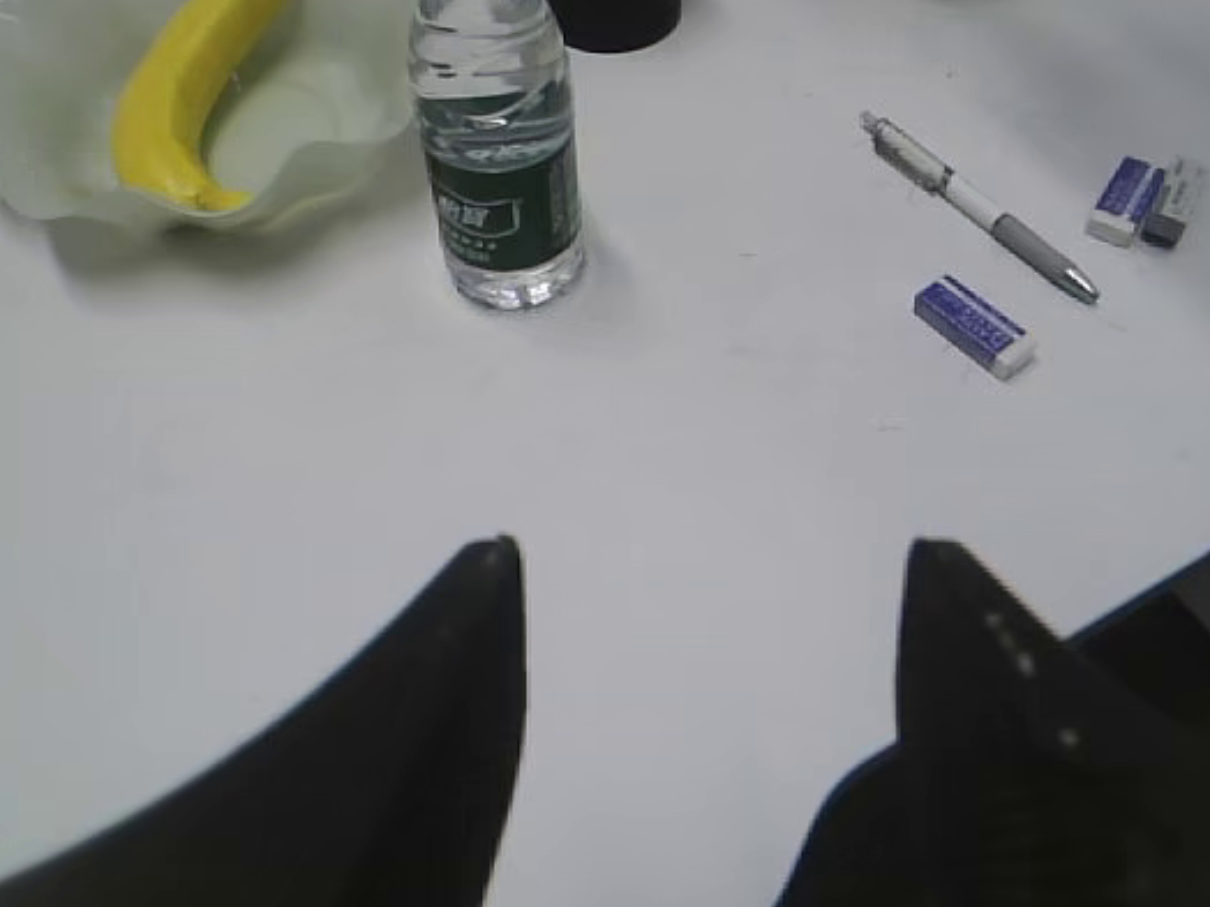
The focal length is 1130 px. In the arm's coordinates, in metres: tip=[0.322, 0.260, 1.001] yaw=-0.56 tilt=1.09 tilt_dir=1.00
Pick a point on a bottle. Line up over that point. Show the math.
Bottle: at (490, 75)
Spot straight below the gripper: below the picture
Offset right in the picture ≈ -0.069 m
Offset up in the picture ≈ 0.270 m
Picture right, in the arm's axes = (cos(yaw), sin(yaw)) = (cos(-0.56), sin(-0.56)) = (0.847, -0.531)
Picture up, in the arm's axes = (-sin(yaw), cos(yaw)) = (0.531, 0.847)
Move = offset right × picture right + offset up × picture up = -0.069 × (0.847, -0.531) + 0.270 × (0.531, 0.847) = (0.085, 0.265) m
Target = tip + move = (0.322, 0.260) + (0.085, 0.265) = (0.407, 0.525) m
Distance to move = √(0.085² + 0.265²) = 0.278 m
Lined up already (within 0.02 m)? 0.278 ≥ 0.02, so no
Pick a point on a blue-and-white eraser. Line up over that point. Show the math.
Blue-and-white eraser: at (947, 305)
Spot straight below the gripper: below the picture
Offset right in the picture ≈ 0.111 m
Offset up in the picture ≈ 0.260 m
Picture right, in the arm's axes = (cos(yaw), sin(yaw)) = (cos(-0.56), sin(-0.56)) = (0.847, -0.531)
Picture up, in the arm's axes = (-sin(yaw), cos(yaw)) = (0.531, 0.847)
Move = offset right × picture right + offset up × picture up = 0.111 × (0.847, -0.531) + 0.260 × (0.531, 0.847) = (0.232, 0.161) m
Target = tip + move = (0.322, 0.260) + (0.232, 0.161) = (0.554, 0.421) m
Distance to move = √(0.232² + 0.161²) = 0.282 m
Lined up already (within 0.02 m)? 0.282 ≥ 0.02, so no
